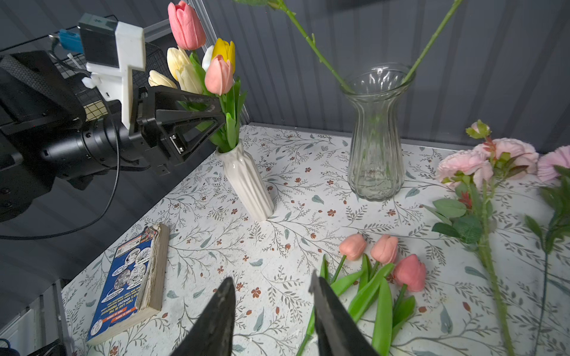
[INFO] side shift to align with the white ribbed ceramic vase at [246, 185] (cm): 6 left
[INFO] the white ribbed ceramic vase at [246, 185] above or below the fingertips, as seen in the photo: above
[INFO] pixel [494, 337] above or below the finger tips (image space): below
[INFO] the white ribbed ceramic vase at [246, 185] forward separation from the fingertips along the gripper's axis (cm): 27
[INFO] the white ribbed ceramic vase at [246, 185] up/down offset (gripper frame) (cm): 10 down
